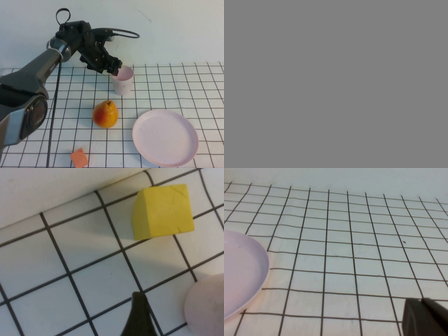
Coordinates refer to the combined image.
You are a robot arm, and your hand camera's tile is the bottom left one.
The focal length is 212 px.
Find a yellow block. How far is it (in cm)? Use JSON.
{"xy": [162, 210], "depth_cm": 18.3}
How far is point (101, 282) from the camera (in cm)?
21.5
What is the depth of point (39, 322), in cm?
19.9
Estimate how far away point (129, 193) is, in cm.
23.2
